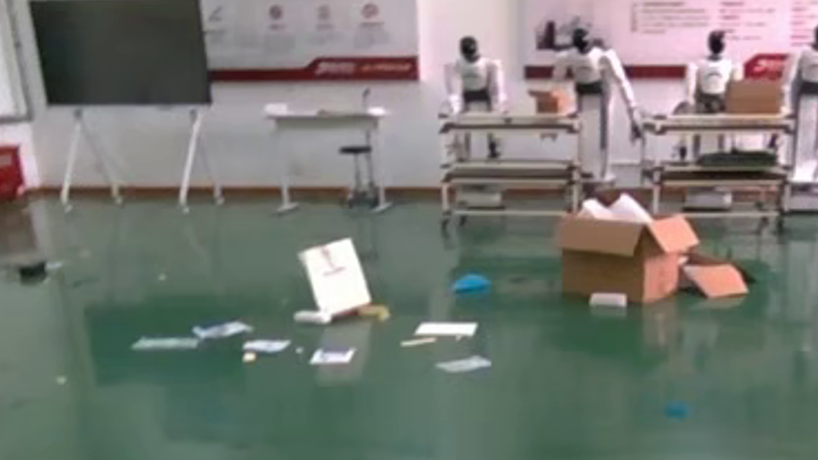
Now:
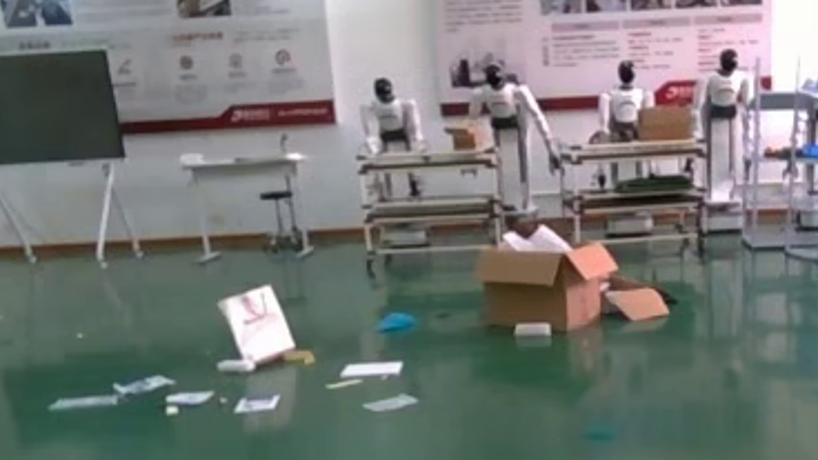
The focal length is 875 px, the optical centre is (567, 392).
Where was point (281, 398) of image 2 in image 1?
[355, 352]
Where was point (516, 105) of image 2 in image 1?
[601, 71]
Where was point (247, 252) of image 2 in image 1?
[324, 205]
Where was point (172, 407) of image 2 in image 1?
[249, 354]
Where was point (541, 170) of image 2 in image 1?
[621, 138]
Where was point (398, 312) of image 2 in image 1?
[473, 273]
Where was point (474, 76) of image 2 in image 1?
[560, 39]
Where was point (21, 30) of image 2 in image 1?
out of view
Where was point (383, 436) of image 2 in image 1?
[454, 397]
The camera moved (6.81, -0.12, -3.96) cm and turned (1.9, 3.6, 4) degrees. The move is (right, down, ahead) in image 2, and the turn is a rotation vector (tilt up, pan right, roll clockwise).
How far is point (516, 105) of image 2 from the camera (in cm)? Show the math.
In image 1: (601, 71)
Lens distortion: small
Corrected for the turn = (601, 71) rotated by (-1.9, -3.6, -4) degrees = (525, 104)
Parallax in x = 525 - 516 = 9 px, too small to triangulate
Estimated depth: about 676.9 cm
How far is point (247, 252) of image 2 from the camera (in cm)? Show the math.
In image 1: (324, 205)
Lens distortion: small
Corrected for the turn = (324, 205) rotated by (-1.9, -3.6, -4) degrees = (254, 251)
Parallax in x = 254 - 247 = 7 px, too small to triangulate
Estimated depth: about 706.9 cm
